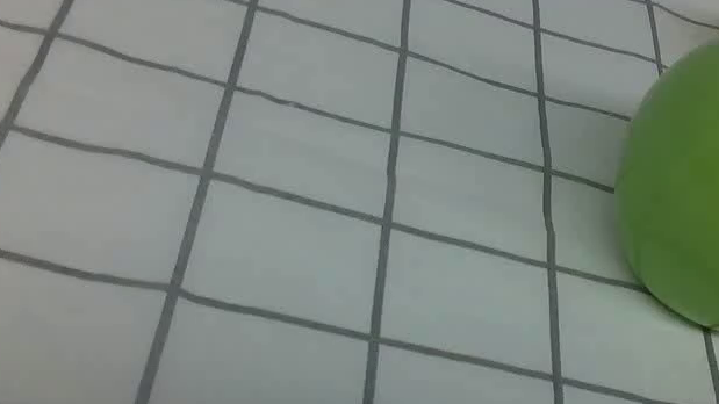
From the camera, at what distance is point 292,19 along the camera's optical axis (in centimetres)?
32.7

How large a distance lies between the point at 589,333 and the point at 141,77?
0.449 feet

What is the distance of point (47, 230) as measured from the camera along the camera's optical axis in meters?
0.245

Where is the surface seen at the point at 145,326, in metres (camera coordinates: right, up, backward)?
(-0.046, -0.027, -0.234)

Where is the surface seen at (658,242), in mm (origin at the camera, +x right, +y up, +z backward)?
(77, -10, -264)

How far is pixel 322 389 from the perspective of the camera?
234 mm

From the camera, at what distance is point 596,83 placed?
0.354 m

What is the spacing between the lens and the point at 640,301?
28.3 centimetres

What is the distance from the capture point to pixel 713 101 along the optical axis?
0.832ft

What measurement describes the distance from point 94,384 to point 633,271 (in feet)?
0.474

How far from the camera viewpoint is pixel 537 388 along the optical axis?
0.251 meters

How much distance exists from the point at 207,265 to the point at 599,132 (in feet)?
0.475

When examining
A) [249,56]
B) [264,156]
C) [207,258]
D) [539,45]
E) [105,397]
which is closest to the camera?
[105,397]

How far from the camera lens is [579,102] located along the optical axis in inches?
13.45

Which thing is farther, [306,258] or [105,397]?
[306,258]

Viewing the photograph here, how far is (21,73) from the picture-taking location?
0.278 metres

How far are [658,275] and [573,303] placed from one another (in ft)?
0.077

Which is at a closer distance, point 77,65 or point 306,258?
point 306,258

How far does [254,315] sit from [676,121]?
0.114 metres

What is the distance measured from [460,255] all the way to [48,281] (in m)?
0.102

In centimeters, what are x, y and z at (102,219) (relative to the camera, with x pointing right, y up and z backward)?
(-5.9, -0.5, -25.2)

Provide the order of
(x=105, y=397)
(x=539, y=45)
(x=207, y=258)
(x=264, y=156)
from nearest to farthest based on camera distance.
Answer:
(x=105, y=397) < (x=207, y=258) < (x=264, y=156) < (x=539, y=45)

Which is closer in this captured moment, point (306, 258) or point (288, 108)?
point (306, 258)
